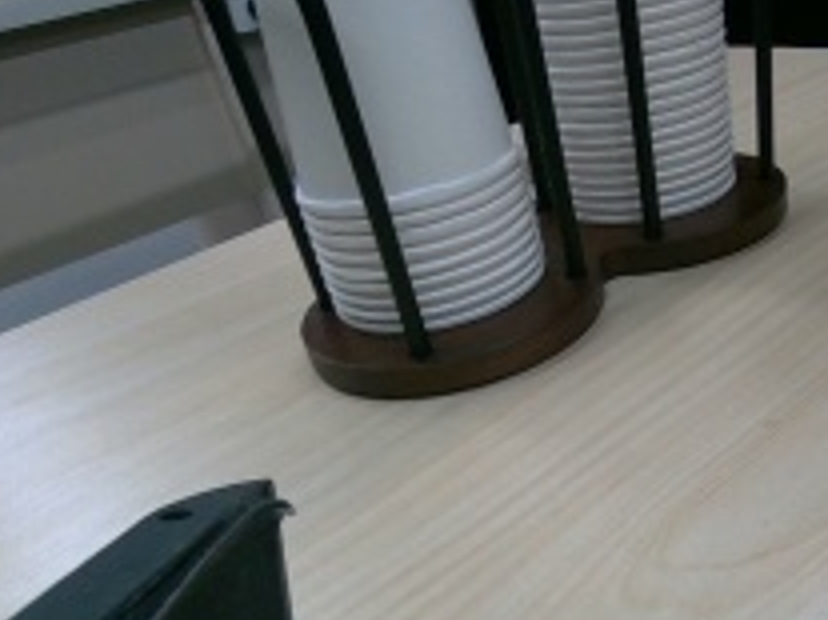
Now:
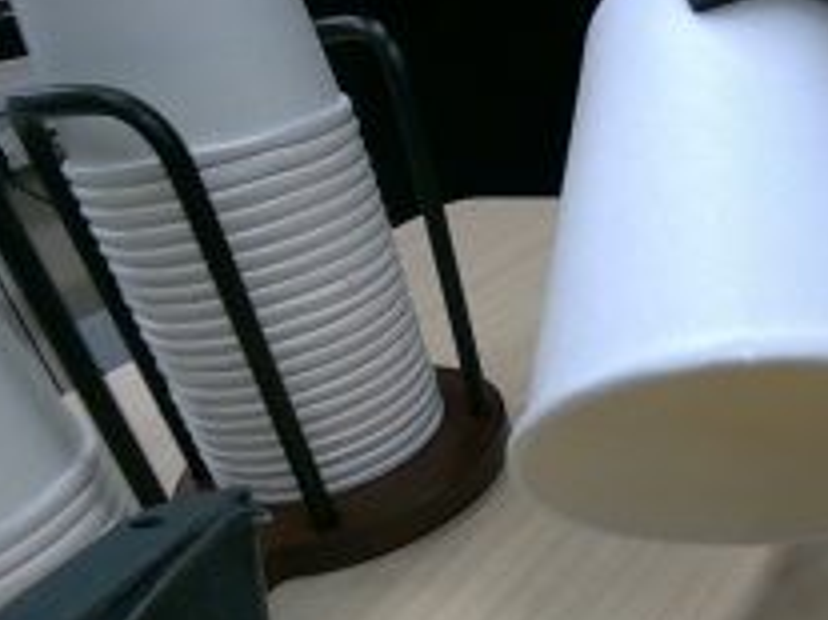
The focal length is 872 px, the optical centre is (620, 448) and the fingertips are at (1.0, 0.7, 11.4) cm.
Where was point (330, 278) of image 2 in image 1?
[685, 41]
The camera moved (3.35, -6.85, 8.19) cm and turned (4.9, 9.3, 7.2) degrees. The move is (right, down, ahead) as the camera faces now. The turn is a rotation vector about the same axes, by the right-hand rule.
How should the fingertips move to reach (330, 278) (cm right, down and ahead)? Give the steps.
Same point in image 1: (685, 41)
Lens distortion: small
Corrected for the turn = (685, 41) rotated by (-4.9, -9.3, -7.2) degrees = (498, 131)
Shift in x = 498 - 330 = 168 px
Pixels from centre = 498 - 620 = -122 px
Depth = (focal length × move right - pixels from centre × move ahead) / shift = (872 × 3.35 - (-122) × 8.19) / 168 = (2921.2 - (-999.18)) / 168 = 3920.38 / 168 = 23.3 cm
Right of the camera = (x - centre x) × depth / focal length = (330 - 620) × 23.3 / 872 = -7.7 cm
Down from the camera = (y - centre y) × depth / focal length = (278 - 448) × 23.3 / 872 = -4.5 cm
From the fingertips = (right, down, depth) - fingertips = (-7.7, -4.5, 23.3) - (1.0, 0.7, 11.4) = (-8.7, -5.2, 11.9) cm
Would closing now pinch that exact spot? no
